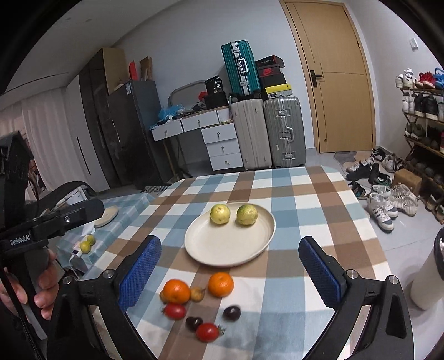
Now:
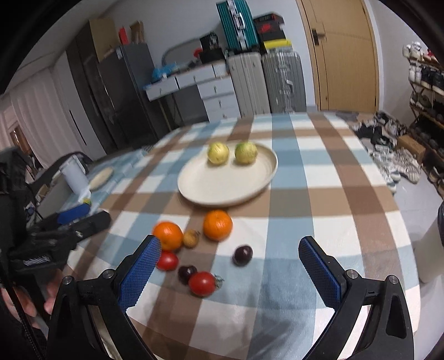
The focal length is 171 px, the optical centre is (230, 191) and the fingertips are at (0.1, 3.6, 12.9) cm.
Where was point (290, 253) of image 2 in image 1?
[282, 308]
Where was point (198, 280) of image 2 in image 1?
[204, 329]
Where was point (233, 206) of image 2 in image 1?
[234, 267]
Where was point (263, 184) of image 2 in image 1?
[262, 248]
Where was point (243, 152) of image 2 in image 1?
[243, 215]
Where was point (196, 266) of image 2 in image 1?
[202, 317]
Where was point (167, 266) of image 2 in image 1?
[176, 316]
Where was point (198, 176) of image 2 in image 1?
[203, 236]
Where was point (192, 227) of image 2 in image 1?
[197, 284]
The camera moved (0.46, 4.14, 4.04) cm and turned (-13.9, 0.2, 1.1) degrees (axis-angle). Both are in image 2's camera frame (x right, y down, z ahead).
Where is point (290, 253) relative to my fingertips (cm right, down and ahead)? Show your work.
Match in image 1: (282, 308)
Lens distortion: too large to triangulate
Estimated depth ≈ 20.7 cm
Right of the camera ≈ 8.0 cm
Down from the camera ≈ 8.2 cm
Offset = (right, down, depth) − fingertips = (8.0, 8.2, 20.7) − (0.1, 3.6, 12.9) = (7.9, 4.6, 7.8) cm
Is that point where the fingertips would close? no
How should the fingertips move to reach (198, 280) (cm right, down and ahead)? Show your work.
Match in image 1: (204, 329)
Lens distortion: too large to triangulate
Estimated depth ≈ 17.9 cm
Right of the camera ≈ -3.7 cm
Down from the camera ≈ 10.6 cm
Offset = (right, down, depth) − fingertips = (-3.7, 10.6, 17.9) − (0.1, 3.6, 12.9) = (-3.8, 7.0, 5.0) cm
Is that point where the fingertips would close? no
